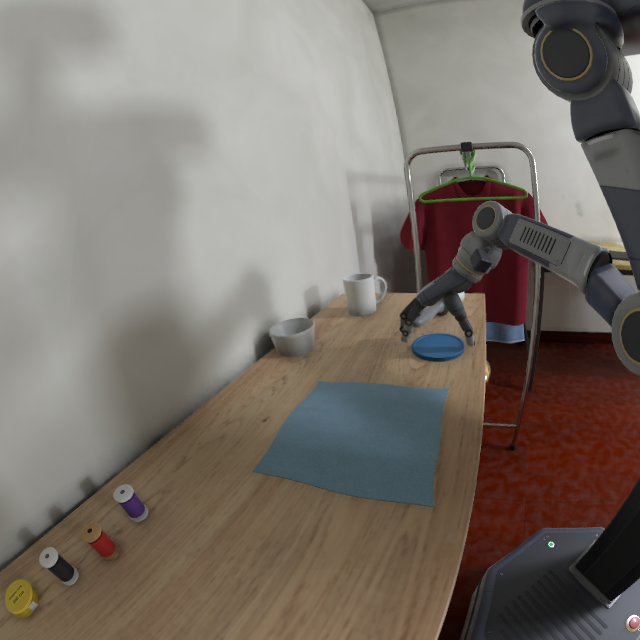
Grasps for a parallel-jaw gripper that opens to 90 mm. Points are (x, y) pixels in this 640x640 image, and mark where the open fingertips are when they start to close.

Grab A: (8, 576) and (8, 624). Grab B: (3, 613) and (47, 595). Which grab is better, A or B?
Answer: B

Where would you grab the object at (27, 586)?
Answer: [[12, 621], [36, 578]]

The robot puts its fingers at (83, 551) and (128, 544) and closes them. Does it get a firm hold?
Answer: Yes

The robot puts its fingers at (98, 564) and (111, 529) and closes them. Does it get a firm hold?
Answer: Yes

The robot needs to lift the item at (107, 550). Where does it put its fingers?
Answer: [[91, 559], [118, 533]]

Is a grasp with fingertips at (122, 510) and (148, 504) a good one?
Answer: Yes

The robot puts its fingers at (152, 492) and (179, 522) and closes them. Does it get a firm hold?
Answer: No

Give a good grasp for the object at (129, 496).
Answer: [[120, 519], [149, 497]]

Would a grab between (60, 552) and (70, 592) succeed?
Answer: Yes

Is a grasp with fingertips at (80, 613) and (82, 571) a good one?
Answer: No

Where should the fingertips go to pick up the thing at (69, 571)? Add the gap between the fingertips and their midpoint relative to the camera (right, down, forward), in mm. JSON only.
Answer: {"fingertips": [[53, 585], [75, 557]], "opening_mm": 49, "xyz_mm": [-282, 278, 188]}

